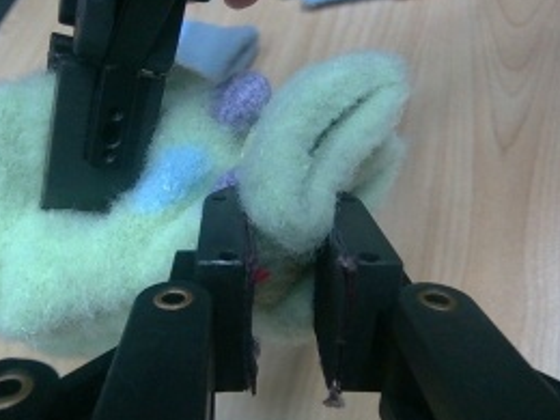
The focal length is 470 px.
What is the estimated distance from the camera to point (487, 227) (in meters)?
0.20

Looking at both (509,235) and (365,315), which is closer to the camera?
(365,315)

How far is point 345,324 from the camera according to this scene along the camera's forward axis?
0.08 m

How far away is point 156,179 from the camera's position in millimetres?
97

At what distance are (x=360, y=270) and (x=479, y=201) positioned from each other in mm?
155

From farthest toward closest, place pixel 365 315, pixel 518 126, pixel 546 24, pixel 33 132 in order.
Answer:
1. pixel 546 24
2. pixel 518 126
3. pixel 33 132
4. pixel 365 315

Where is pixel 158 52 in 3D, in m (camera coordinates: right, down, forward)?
(-0.025, -0.032, 0.093)

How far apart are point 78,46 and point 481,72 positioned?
0.21 meters

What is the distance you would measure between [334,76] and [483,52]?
7.35 inches

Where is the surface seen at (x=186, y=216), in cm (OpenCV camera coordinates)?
(-2.0, 0.1, 9.7)

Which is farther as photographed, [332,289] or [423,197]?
[423,197]

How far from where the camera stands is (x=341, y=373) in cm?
7.9

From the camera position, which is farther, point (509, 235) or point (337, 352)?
point (509, 235)

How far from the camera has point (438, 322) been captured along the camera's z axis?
0.220 feet

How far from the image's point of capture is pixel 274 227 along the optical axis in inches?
3.39

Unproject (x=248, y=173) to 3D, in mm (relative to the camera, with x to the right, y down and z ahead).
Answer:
(-6, -7, 91)

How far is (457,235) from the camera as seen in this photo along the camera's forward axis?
205 millimetres

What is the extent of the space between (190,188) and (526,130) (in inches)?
6.99

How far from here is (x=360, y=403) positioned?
18.4 cm

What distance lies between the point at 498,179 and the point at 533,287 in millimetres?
49

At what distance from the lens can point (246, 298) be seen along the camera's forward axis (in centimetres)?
7.5

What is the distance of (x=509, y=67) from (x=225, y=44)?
6.26 inches

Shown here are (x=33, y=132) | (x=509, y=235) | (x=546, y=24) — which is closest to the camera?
(x=33, y=132)
